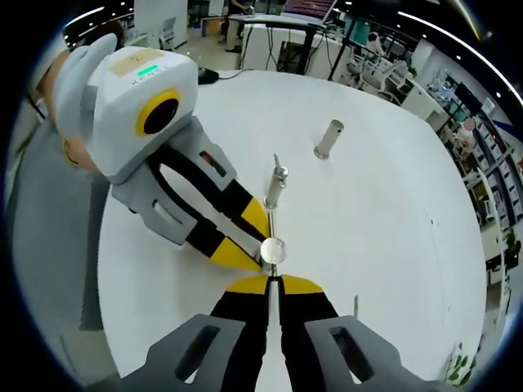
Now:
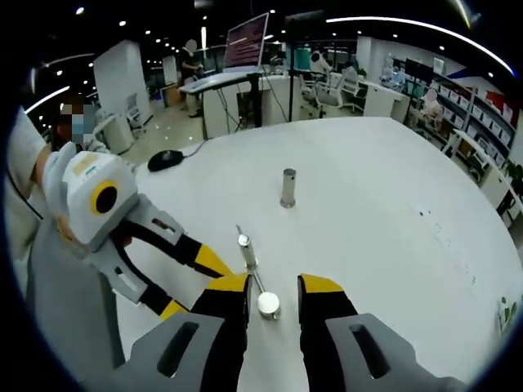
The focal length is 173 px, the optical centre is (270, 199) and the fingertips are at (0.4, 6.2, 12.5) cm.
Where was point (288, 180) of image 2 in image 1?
[333, 130]
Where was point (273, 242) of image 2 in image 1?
[299, 188]
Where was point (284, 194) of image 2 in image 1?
[322, 144]
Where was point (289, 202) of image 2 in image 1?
[323, 154]
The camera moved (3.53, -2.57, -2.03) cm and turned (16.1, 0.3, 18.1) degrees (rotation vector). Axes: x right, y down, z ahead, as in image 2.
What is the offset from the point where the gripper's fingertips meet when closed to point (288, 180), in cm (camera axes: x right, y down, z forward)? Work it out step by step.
Match in image 1: (333, 130)
Lens distortion: too large to triangulate
Depth by eye ≈ 25.1 cm
Right of the camera = (x − centre x) × depth / focal length = (288 − 270) × 25.1 / 173 = 2.6 cm
Down from the camera = (y − centre y) × depth / focal length = (180 − 199) × 25.1 / 173 = -2.8 cm
Offset = (right, down, depth) − fingertips = (2.6, -2.8, 25.1) − (0.4, 6.2, 12.5) = (2.2, -9.0, 12.6) cm
Would closing now pinch that exact spot? no
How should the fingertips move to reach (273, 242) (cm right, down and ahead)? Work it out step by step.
Match in image 1: (299, 188)
Lens distortion: small
Without the rotation = (299, 188) rotated by (-16.1, -0.3, -18.1) degrees = (301, 228)
Disparity in x = 301 − 273 = 28 px
Pixels from centre = 301 − 270 = 31 px
Depth = (focal length × move right − pixels from centre × move ahead) / disparity = (173 × 3.53 − 31 × (-2.03)) / 28 = (610.69 − (-62.93)) / 28 = 673.62 / 28 = 24.1 cm
Right of the camera ≈ 0.4 cm
Down from the camera ≈ 6.2 cm
Offset = (right, down, depth) − fingertips = (0.4, 6.2, 24.1) − (0.4, 6.2, 12.5) = (0.0, 0.0, 11.6) cm
Would closing now pinch that exact spot? no
